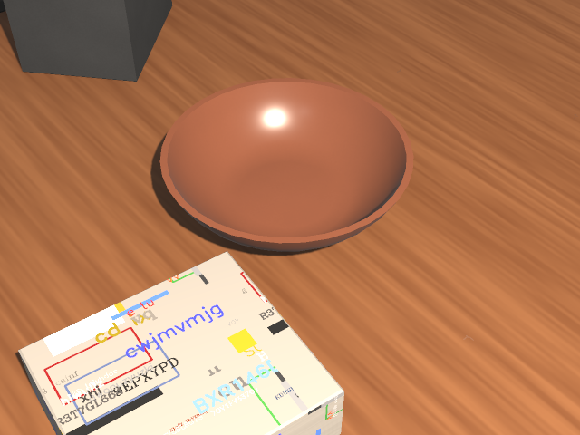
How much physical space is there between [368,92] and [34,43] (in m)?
0.18

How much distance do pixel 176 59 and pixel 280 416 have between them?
0.25 m

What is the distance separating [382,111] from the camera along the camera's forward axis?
0.38 m

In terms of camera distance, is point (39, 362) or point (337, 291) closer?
point (39, 362)

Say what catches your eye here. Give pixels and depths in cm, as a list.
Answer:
- box (185, 364): 27.6 cm

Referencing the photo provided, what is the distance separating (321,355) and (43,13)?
9.22 inches

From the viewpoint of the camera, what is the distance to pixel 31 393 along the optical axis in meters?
0.30

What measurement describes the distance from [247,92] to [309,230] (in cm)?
7.9

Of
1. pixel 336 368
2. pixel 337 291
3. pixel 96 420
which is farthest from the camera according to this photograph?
pixel 337 291

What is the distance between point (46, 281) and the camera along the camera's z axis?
0.34 m

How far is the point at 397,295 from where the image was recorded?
1.099 ft

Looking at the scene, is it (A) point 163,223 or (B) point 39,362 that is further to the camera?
(A) point 163,223

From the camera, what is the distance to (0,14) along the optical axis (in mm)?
490

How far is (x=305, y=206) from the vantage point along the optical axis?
367 mm

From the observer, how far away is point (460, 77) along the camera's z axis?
1.458ft

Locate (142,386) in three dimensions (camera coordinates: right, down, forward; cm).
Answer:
(-4.9, 5.6, 27.0)

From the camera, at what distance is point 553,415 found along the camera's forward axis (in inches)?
11.63

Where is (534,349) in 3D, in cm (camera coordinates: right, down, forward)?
(9.5, 5.1, 31.6)
